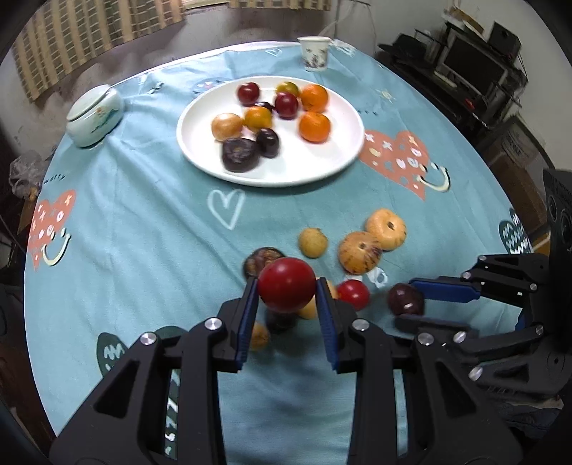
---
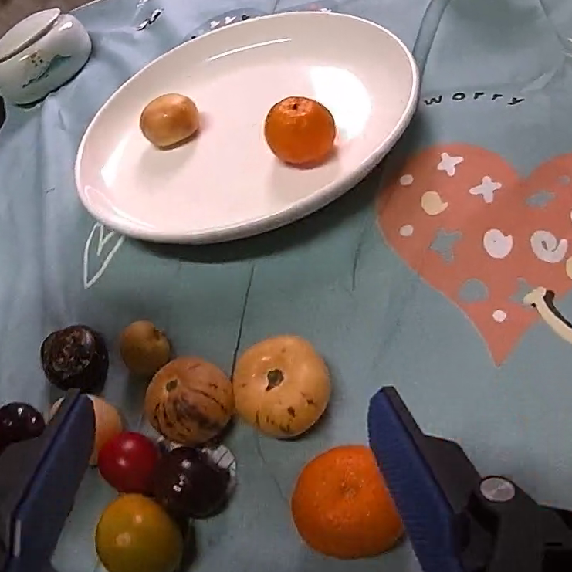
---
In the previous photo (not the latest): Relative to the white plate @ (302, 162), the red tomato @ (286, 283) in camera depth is closer.
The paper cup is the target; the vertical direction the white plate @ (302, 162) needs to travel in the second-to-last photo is up.
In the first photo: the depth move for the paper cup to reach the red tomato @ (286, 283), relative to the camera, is closer
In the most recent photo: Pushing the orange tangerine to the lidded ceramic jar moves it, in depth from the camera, farther
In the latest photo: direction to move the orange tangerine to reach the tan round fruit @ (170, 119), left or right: left
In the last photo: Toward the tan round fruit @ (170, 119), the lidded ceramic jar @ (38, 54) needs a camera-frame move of 184 mm to the right, 147 mm down and 151 mm back.
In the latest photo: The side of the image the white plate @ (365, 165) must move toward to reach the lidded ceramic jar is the left.
